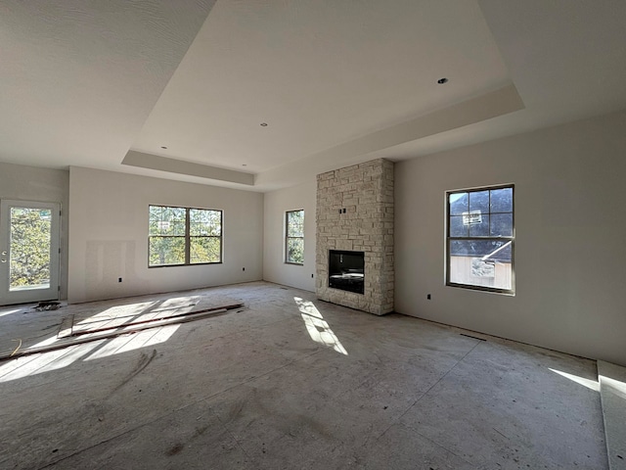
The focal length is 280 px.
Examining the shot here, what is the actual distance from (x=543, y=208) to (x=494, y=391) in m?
2.52

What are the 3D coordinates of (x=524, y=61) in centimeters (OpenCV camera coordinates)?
(180, -147, 236)

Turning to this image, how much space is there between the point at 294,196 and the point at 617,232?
20.9 ft

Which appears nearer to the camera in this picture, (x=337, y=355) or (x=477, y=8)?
(x=477, y=8)

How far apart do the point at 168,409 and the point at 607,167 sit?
534 centimetres

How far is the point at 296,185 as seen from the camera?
7918 millimetres

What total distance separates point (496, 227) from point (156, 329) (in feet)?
18.0

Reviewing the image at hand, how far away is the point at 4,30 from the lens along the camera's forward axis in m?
1.99

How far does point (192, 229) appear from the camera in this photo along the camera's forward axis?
7719mm

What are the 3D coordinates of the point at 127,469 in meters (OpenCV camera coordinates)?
(-1.18, 1.49, 1.77)

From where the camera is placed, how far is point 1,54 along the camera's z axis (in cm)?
224

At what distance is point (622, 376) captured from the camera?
9.55 ft

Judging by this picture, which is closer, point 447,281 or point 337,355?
point 337,355

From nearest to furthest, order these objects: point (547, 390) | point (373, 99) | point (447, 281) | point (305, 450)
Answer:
point (305, 450), point (547, 390), point (373, 99), point (447, 281)

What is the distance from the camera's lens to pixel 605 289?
3.30 m

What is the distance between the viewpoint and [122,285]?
6547 millimetres

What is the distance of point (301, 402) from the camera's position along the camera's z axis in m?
2.49

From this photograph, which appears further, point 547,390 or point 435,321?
point 435,321

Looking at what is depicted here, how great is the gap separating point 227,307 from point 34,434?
3.52 metres

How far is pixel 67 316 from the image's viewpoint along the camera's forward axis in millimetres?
4953

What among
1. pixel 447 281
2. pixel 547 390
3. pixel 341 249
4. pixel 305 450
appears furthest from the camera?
pixel 341 249

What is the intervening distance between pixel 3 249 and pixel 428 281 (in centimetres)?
833

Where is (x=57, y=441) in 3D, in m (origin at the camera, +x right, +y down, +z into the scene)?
(-1.84, 1.48, 2.00)
